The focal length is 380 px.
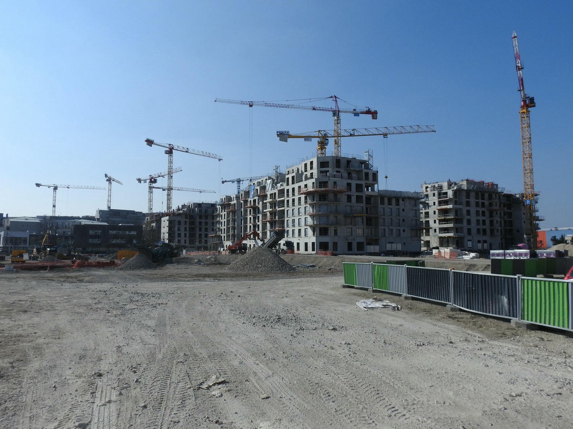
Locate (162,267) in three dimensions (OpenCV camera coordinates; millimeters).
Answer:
(-17643, 7581, 54750)

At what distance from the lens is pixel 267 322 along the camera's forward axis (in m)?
12.2

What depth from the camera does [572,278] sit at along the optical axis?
37.4ft

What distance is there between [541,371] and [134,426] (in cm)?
731

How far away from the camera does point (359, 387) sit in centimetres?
653

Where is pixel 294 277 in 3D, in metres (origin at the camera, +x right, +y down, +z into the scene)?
(0.72, 5.83, 35.25)

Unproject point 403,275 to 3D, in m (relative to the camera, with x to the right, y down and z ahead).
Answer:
(5.23, 2.74, 17.17)

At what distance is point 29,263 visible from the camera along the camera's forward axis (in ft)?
181

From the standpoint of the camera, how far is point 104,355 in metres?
8.55

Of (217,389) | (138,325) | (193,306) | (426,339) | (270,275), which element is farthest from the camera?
(270,275)

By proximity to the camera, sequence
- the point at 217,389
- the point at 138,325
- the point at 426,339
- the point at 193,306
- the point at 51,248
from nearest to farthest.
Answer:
1. the point at 217,389
2. the point at 426,339
3. the point at 138,325
4. the point at 193,306
5. the point at 51,248

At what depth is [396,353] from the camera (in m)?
8.66

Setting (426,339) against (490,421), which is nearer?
(490,421)

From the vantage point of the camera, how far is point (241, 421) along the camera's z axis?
5301 millimetres

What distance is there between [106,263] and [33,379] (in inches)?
1908

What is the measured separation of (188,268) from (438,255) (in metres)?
39.9

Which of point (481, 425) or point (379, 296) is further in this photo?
point (379, 296)

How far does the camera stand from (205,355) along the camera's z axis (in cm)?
846

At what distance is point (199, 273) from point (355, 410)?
37103mm

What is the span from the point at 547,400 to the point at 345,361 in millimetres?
3499

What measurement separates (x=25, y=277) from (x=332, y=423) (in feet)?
131

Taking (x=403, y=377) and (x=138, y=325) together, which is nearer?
(x=403, y=377)

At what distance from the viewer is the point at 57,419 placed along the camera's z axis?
5.38 m
